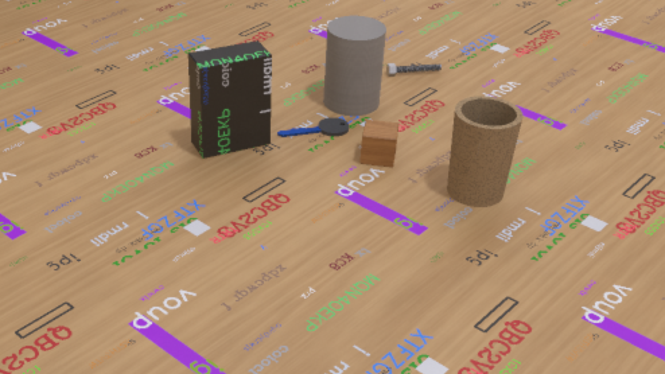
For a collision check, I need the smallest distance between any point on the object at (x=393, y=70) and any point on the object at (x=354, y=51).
1.2 inches.
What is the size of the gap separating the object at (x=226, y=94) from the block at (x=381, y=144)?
2.6 inches.
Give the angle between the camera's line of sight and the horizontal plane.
34 degrees.
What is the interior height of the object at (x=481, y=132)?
2.2 inches.
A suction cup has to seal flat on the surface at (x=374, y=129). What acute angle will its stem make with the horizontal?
89 degrees.
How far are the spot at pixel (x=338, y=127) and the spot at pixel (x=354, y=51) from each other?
2.2 inches.
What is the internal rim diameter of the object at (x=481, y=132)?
1.4 inches.
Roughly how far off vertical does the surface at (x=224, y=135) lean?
0 degrees.
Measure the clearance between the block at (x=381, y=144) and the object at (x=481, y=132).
1.5 inches.
